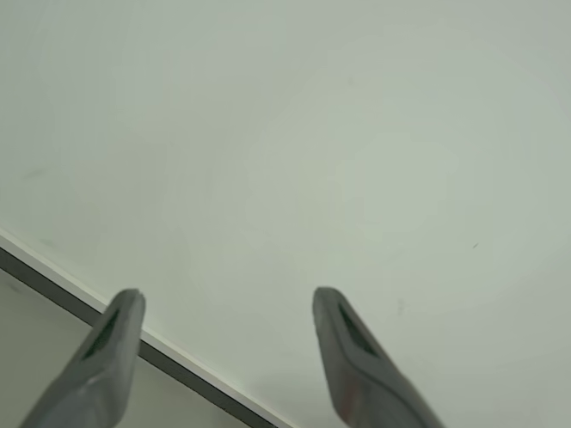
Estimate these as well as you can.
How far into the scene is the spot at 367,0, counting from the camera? I'd say 23 in.
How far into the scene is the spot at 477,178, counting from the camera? I'd say 28 in.
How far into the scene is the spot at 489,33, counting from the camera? I'd say 24 in.
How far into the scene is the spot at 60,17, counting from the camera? I'd say 21 in.
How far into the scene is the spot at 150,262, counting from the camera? I'd say 27 in.
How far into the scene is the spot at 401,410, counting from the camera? I'd say 3 in.
